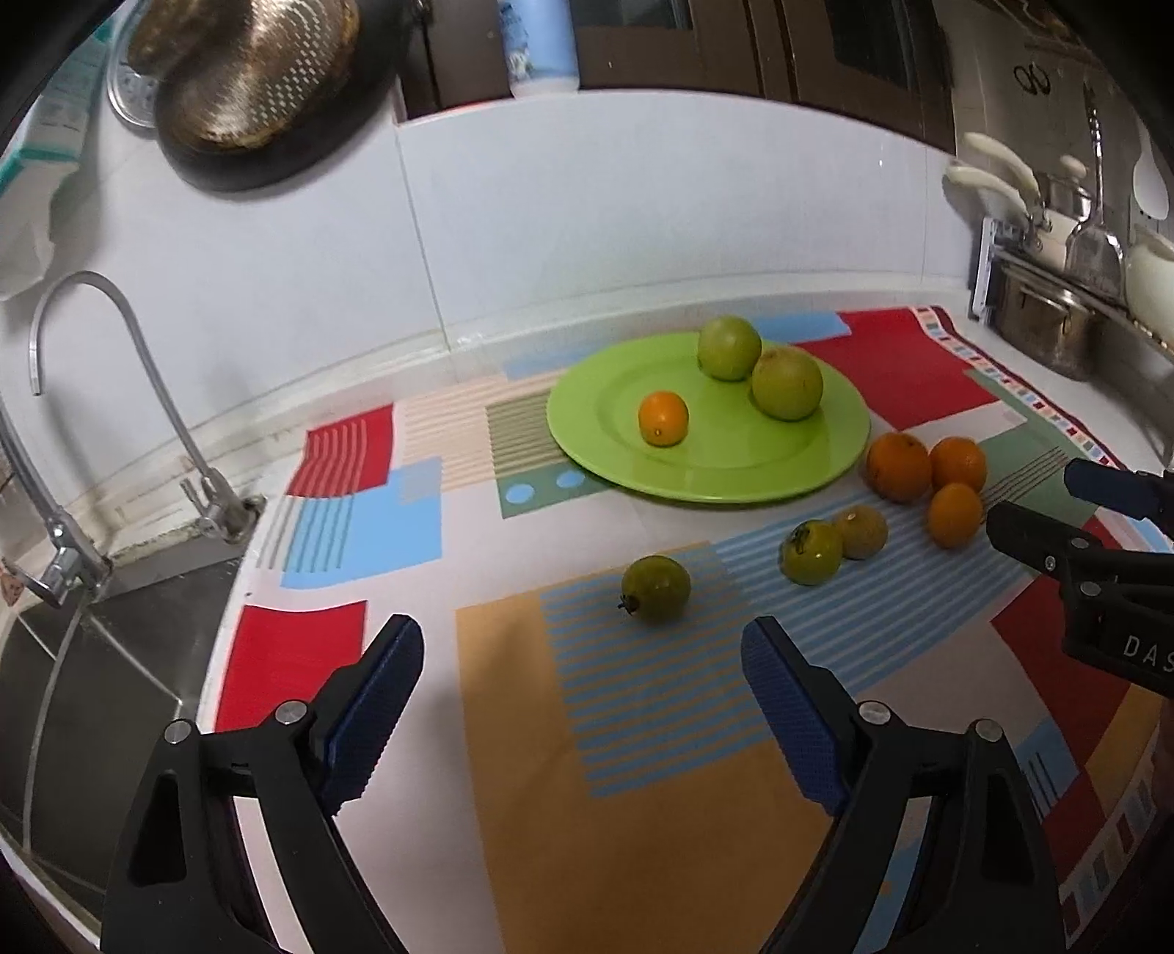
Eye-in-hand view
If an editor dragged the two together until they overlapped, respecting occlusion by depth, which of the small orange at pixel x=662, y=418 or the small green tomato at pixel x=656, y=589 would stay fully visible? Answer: The small green tomato
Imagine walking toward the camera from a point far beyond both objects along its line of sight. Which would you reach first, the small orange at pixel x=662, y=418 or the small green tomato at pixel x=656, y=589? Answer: The small orange
